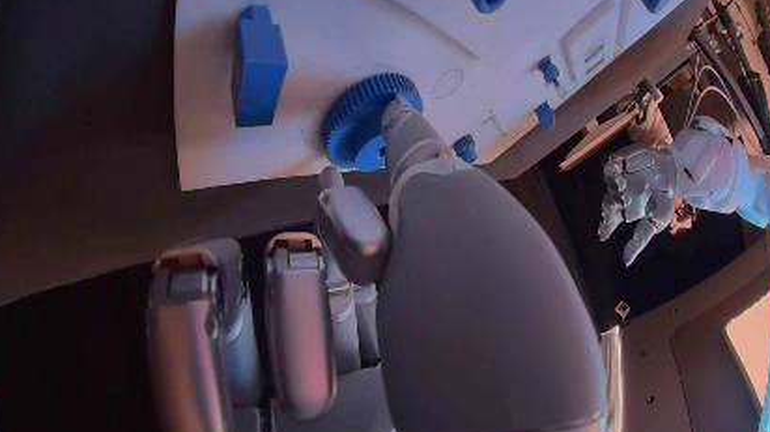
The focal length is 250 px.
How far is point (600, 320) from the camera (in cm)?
212.4
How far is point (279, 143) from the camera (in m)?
0.128
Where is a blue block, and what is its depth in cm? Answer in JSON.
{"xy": [260, 68], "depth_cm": 5.5}
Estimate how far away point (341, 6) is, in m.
0.079
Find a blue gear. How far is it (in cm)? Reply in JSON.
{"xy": [350, 129], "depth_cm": 12.6}
